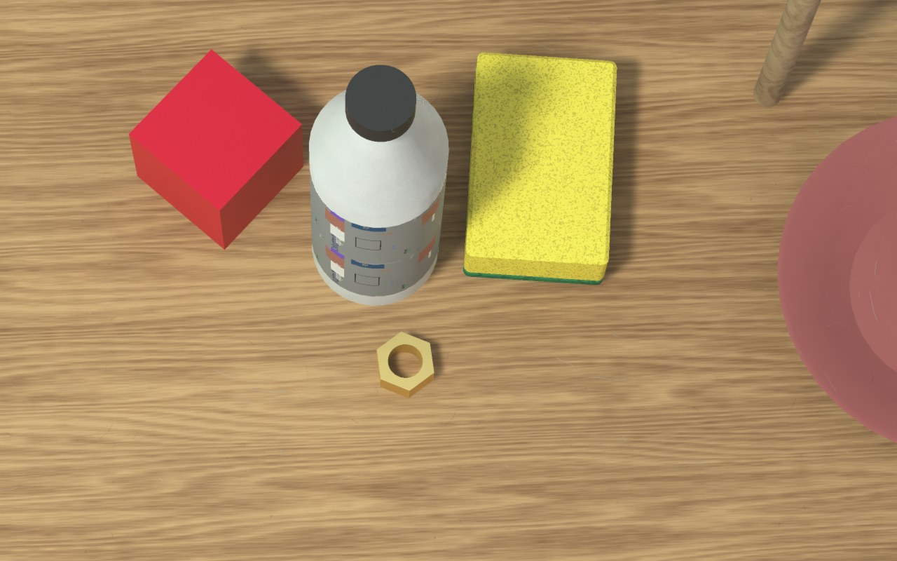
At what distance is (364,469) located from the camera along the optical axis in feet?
4.33

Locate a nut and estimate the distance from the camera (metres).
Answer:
(404, 346), 1.330 metres

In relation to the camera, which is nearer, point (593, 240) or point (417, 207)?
point (417, 207)

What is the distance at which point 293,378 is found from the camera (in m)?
1.33

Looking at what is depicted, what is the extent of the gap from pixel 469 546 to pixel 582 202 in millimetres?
173

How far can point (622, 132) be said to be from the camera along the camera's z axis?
54.26 inches

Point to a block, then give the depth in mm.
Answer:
(217, 149), 1306 mm

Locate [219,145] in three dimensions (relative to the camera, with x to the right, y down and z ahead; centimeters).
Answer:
(-10.8, -6.3, 130.7)

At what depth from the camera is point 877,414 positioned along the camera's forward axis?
4.326 ft

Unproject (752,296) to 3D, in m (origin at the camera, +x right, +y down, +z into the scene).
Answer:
(0.148, 0.008, 1.355)

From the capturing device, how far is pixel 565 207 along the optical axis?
132.8 cm

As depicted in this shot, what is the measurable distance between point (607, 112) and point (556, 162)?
0.04 metres

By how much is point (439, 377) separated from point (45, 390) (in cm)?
18.8

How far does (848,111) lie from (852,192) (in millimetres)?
49

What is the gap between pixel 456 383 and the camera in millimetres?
1335

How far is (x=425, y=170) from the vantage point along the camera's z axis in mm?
1211

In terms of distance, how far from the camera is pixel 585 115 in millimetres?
1343

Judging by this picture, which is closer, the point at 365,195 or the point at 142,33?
the point at 365,195

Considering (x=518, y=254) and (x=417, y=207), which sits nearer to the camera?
(x=417, y=207)
